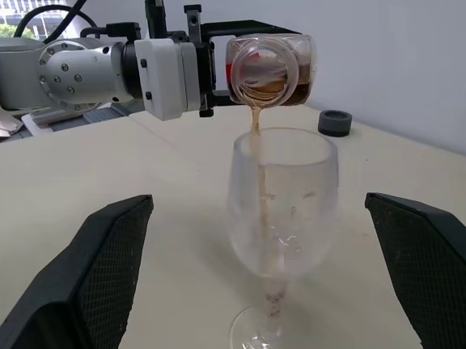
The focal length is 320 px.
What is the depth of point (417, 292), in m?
0.076
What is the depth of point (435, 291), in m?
0.070
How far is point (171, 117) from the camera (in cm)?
22.7
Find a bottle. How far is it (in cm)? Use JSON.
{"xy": [270, 67], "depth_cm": 20.0}
